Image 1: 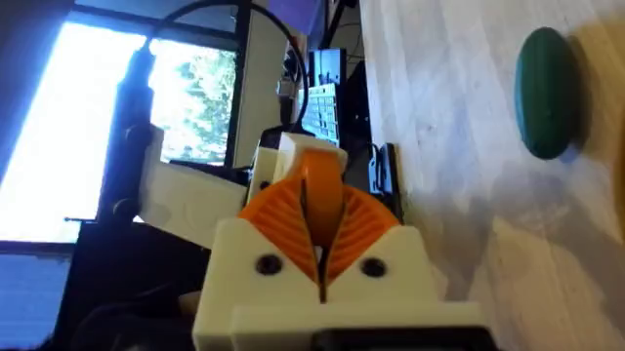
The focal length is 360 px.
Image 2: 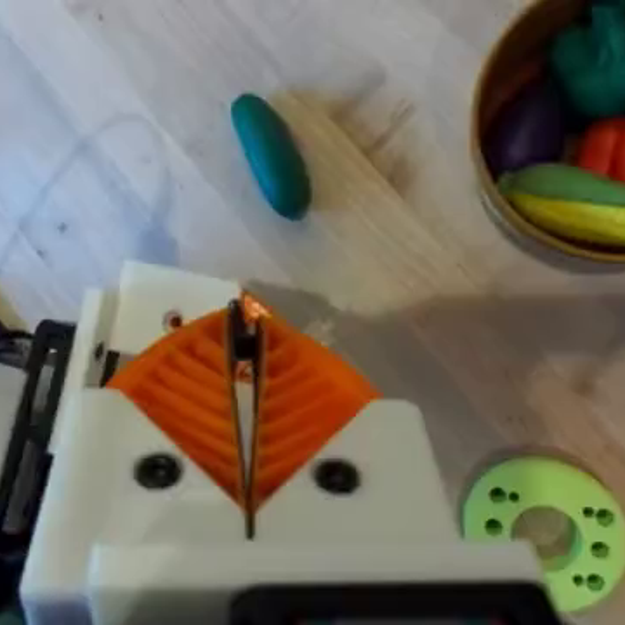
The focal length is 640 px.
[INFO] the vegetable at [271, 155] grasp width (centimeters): 3.2
